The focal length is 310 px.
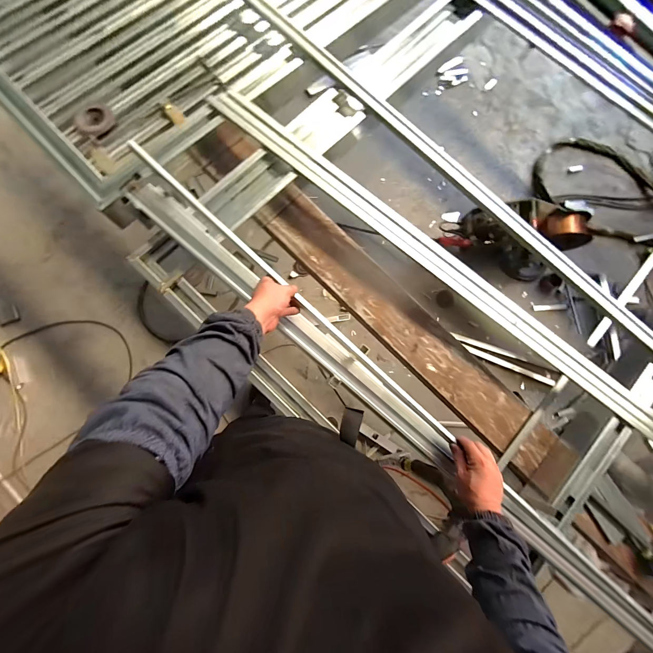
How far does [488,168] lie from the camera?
1.684 m

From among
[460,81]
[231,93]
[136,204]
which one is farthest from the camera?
[460,81]

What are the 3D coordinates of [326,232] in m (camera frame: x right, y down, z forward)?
(0.001, -0.263, 0.866)

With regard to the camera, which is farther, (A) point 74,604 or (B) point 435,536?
(B) point 435,536

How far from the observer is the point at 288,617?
167mm

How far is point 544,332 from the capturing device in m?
0.770

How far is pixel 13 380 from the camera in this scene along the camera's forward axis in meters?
1.304

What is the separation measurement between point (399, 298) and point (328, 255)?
0.759 ft

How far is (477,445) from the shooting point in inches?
24.31

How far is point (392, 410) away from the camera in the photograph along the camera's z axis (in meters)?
0.679

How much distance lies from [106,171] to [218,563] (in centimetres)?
93.5

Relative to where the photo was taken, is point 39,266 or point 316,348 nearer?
point 316,348

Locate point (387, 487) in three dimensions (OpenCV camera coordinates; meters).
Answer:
(0.070, 0.185, 0.355)

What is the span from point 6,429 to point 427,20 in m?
2.141

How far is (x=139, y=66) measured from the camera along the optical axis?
2.777 feet

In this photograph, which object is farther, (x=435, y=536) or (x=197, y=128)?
(x=197, y=128)

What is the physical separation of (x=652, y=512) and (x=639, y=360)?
56.6 centimetres

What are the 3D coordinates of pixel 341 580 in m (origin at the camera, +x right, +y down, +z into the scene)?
(0.010, 0.166, 0.202)

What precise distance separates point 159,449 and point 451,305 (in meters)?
1.533

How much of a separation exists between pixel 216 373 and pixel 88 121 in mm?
808

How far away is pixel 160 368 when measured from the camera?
38.2 cm

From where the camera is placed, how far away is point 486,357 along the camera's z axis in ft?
5.326

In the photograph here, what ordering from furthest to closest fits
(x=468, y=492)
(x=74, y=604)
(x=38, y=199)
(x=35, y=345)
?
(x=38, y=199), (x=35, y=345), (x=468, y=492), (x=74, y=604)
